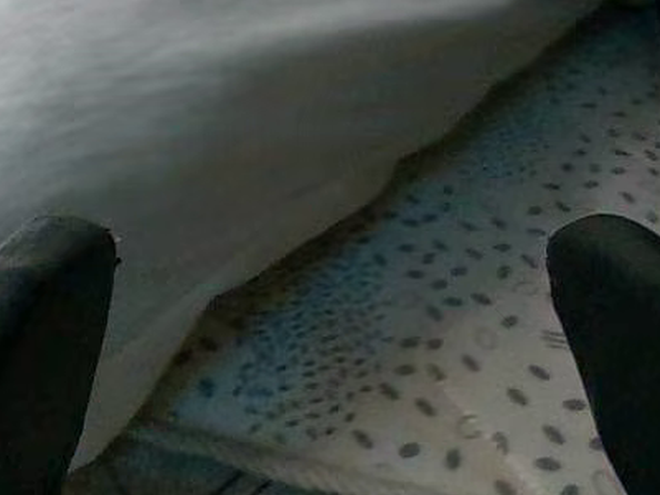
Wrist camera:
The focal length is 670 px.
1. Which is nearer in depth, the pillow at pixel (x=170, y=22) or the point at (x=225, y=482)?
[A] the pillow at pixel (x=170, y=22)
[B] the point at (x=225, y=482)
[A]
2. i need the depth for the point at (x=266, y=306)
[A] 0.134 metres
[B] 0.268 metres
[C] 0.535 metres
[B]
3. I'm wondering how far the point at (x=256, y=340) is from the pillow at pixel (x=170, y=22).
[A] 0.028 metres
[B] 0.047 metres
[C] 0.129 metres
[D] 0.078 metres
[C]
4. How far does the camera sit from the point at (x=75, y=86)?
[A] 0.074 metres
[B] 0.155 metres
[B]
